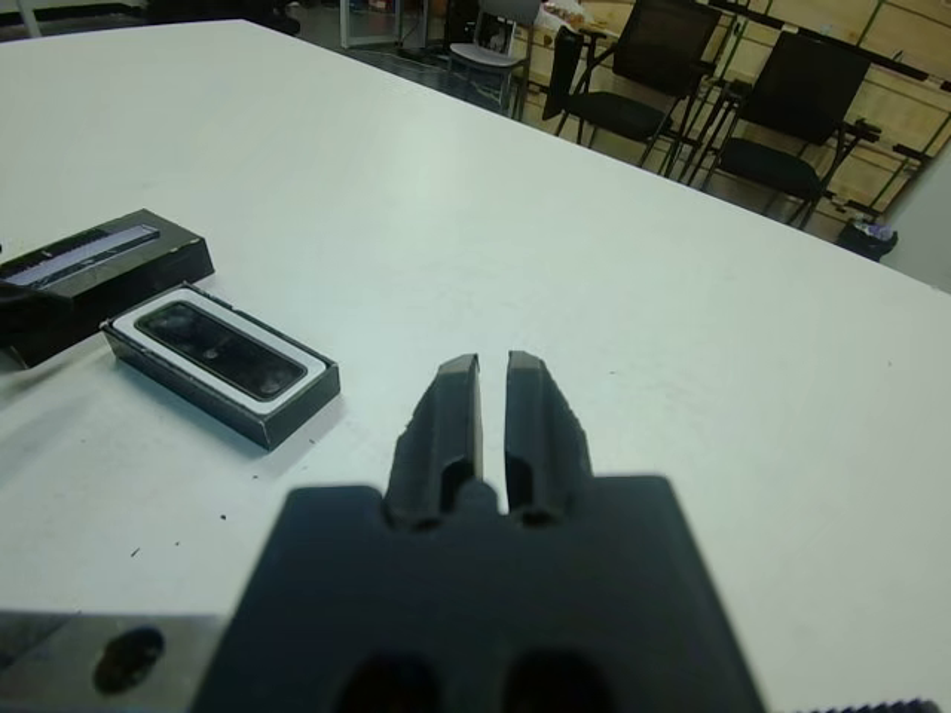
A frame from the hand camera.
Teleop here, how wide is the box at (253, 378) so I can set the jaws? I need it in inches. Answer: It's about 2.0 in across.
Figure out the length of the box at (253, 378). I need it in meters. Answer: around 0.107 m
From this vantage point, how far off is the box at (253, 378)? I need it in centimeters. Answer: Depth: 20.6 cm.
